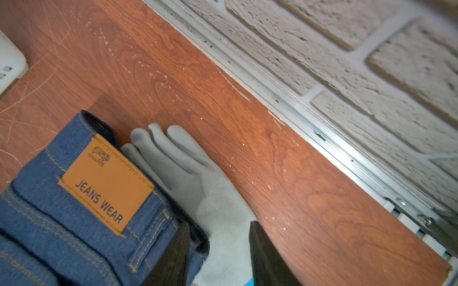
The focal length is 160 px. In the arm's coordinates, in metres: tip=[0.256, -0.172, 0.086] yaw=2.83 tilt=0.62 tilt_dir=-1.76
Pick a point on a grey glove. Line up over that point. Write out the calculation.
Grey glove: at (198, 178)
Spot straight below the gripper: (224, 204)
Offset right in the image ≈ -0.028 m
Offset up in the image ≈ 0.024 m
Image right, in the arm's axes = (cos(yaw), sin(yaw)) = (cos(2.83), sin(2.83)) = (-0.952, 0.307)
Image up, in the arm's axes = (-sin(yaw), cos(yaw)) = (-0.307, -0.952)
Move = offset right * image right + offset up * image up = -0.028 * (-0.952, 0.307) + 0.024 * (-0.307, -0.952) = (0.019, -0.031) m
Goal = tip + move = (0.256, -0.172) + (0.019, -0.031) = (0.275, -0.203) m
Length of the move = sqrt(0.019^2 + (-0.031)^2) = 0.036 m
Already lined up (within 0.02 m)? 0.036 >= 0.02, so no
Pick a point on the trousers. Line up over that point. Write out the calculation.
Trousers: at (49, 235)
Spot straight below the gripper: (224, 204)
Offset right in the image ≈ -0.163 m
Offset up in the image ≈ -0.024 m
Image right, in the arm's axes = (cos(yaw), sin(yaw)) = (cos(2.83), sin(2.83)) = (-0.952, 0.307)
Image up, in the arm's axes = (-sin(yaw), cos(yaw)) = (-0.307, -0.952)
Move = offset right * image right + offset up * image up = -0.163 * (-0.952, 0.307) + (-0.024) * (-0.307, -0.952) = (0.163, -0.027) m
Goal = tip + move = (0.256, -0.172) + (0.163, -0.027) = (0.419, -0.199) m
Length of the move = sqrt(0.163^2 + (-0.027)^2) = 0.165 m
Already lined up (within 0.02 m)? 0.165 >= 0.02, so no
